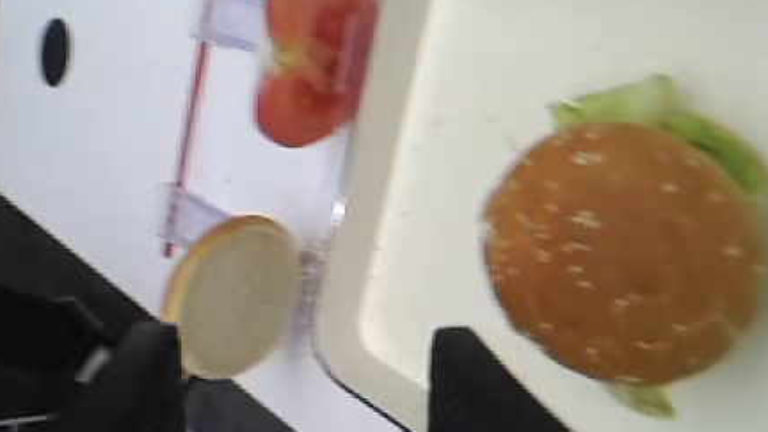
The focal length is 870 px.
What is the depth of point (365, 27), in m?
0.419
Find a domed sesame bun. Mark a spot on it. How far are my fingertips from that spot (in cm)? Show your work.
Where the fingertips would meet: pixel (305, 392), depth ≈ 11.9 cm
Domed sesame bun: pixel (624, 249), depth ≈ 26.8 cm
Forward = object depth - fingertip depth = 26.8 - 11.9 = 14.9 cm
Right of the fingertips ≈ 9.8 cm
Down from the fingertips ≈ -0.3 cm
Total distance = sqrt(forward^2 + right^2 + down^2) = sqrt(14.9^2 + 9.8^2 + (-0.3)^2) = 17.8 cm
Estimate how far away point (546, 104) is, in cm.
37.1
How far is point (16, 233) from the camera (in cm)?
254.9
